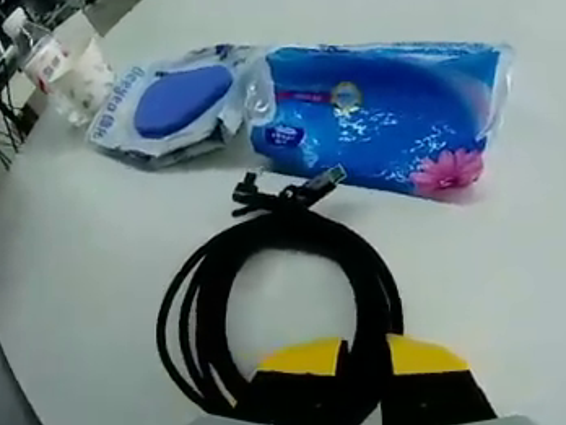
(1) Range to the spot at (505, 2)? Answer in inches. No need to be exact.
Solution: Roughly 7 in from the viewpoint.
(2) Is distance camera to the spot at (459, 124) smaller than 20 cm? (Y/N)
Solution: Y.
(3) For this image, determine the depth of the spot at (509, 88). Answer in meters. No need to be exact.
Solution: Looks like 0.15 m.
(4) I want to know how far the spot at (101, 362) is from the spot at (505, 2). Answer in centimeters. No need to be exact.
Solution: About 39 cm, straight-line.
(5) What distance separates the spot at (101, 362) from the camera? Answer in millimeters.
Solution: 185 mm.
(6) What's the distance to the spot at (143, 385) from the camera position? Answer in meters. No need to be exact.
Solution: Approximately 0.16 m.
